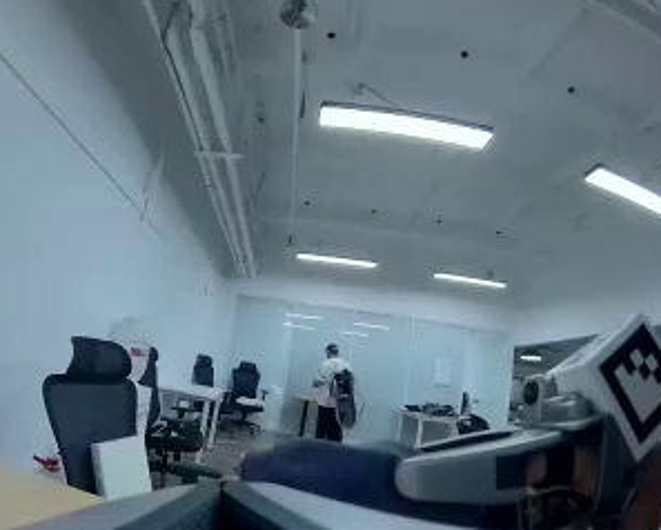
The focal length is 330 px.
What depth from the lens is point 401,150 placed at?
361.3 cm

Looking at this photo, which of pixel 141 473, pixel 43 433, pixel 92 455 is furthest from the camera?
pixel 43 433

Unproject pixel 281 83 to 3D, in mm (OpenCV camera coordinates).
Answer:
(-347, -1605, 2859)

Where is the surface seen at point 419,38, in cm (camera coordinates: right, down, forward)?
(73.5, -164.4, 240.5)

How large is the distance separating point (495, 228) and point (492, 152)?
4.988ft

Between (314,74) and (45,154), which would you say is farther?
(314,74)

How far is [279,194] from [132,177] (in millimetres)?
2620

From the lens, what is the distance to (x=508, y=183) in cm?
387.6

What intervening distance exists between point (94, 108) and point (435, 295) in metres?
4.992

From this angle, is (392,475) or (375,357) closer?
(392,475)

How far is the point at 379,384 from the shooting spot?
15.890 feet

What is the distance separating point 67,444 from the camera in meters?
0.783

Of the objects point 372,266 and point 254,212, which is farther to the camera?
point 372,266

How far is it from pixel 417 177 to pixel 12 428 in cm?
423.6

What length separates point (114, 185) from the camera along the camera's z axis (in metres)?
1.805

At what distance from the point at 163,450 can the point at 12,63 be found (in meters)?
2.537

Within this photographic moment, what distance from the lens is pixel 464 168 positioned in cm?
375.0

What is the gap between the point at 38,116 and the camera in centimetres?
107.8

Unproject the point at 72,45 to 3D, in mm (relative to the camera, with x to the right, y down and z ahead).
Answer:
(-1170, -1186, 1236)

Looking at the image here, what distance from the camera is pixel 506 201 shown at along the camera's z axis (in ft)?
13.721

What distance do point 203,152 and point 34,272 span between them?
159.1 cm

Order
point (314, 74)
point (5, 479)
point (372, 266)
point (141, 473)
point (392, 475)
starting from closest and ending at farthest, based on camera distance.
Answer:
1. point (392, 475)
2. point (5, 479)
3. point (141, 473)
4. point (314, 74)
5. point (372, 266)

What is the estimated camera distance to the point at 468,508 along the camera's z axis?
0.170 meters
